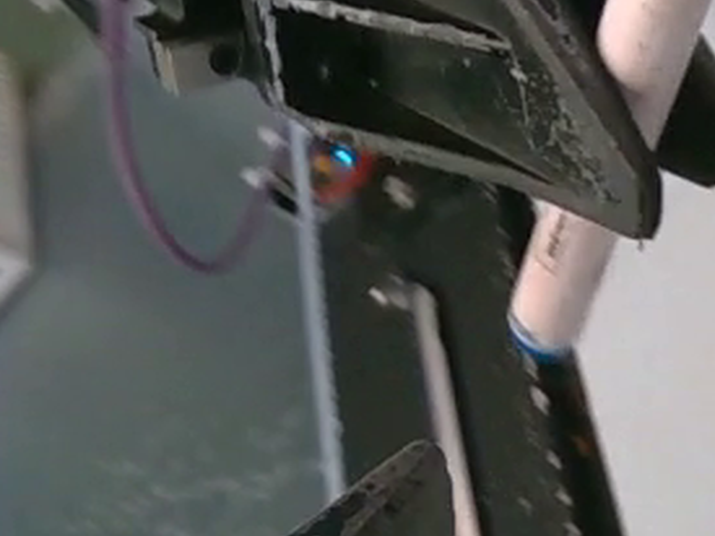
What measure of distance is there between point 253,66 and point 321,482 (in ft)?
1.228

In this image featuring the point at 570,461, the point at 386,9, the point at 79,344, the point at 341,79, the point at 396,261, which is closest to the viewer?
the point at 386,9

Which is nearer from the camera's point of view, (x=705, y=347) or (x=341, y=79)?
(x=341, y=79)

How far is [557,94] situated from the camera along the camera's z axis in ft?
0.557

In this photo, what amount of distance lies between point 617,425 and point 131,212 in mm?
464

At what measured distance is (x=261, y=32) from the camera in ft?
0.676

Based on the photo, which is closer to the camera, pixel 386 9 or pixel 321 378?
pixel 386 9

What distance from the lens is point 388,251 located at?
0.593m

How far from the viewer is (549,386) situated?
48.2 cm

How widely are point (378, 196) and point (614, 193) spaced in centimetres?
44.7

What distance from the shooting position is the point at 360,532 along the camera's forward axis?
11.1cm

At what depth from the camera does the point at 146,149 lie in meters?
0.841

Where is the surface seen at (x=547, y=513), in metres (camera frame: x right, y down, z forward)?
(0.076, 0.100, 0.450)

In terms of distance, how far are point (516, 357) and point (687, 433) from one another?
103 millimetres

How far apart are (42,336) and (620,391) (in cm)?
50.3

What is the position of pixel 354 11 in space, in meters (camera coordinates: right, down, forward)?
(0.001, -0.042, 0.194)

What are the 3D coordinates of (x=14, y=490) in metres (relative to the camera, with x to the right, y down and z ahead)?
(-0.210, 0.143, 0.785)

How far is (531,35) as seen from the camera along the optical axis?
0.168 meters

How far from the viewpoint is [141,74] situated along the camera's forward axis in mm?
895

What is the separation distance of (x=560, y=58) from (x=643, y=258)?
0.316 m

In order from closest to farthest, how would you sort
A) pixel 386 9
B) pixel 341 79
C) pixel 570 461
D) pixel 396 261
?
pixel 386 9
pixel 341 79
pixel 570 461
pixel 396 261

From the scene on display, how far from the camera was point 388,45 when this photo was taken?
0.663ft
